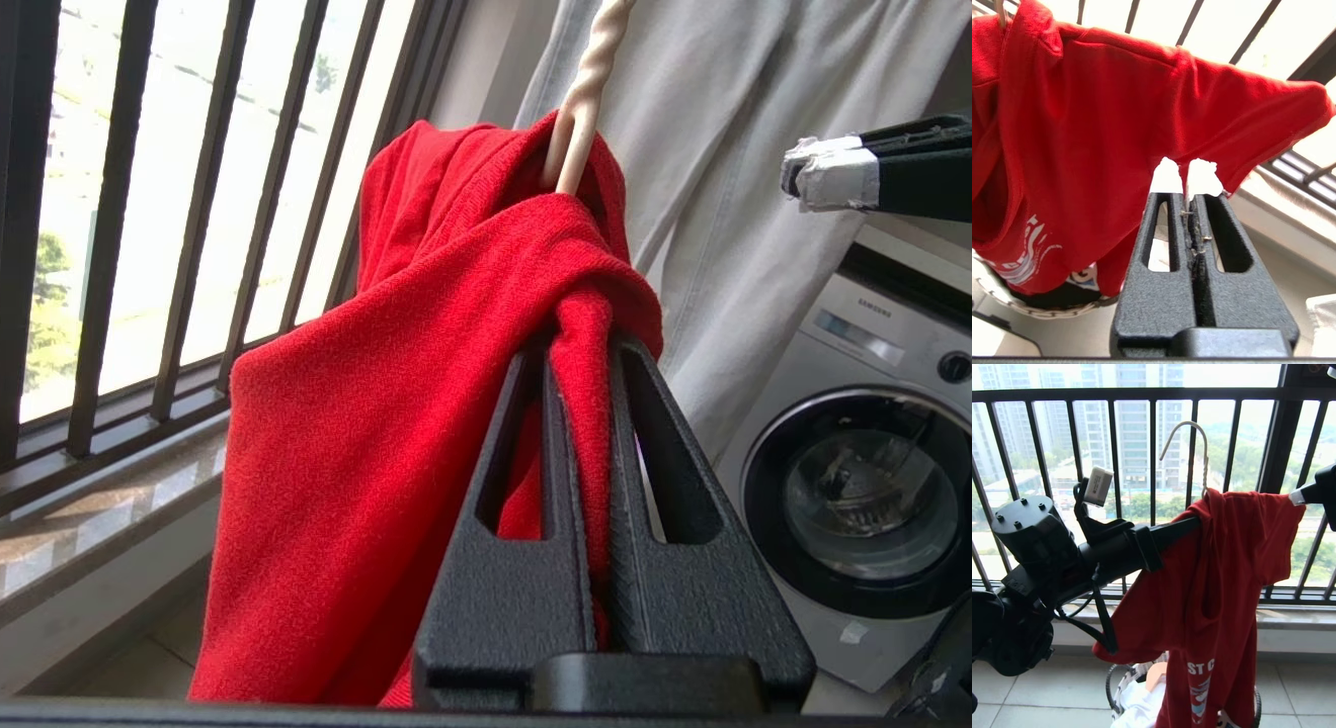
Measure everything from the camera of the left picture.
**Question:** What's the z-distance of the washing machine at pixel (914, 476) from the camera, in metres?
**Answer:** 1.233 m

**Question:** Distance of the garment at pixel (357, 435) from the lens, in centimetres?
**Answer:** 14.2 cm

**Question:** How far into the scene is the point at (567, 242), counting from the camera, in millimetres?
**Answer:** 143 mm

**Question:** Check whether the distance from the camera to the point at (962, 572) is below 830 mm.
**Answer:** no

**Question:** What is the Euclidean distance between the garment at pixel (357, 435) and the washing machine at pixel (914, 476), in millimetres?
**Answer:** 1413 mm

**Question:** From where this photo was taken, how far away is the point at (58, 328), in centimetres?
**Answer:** 81.2 cm

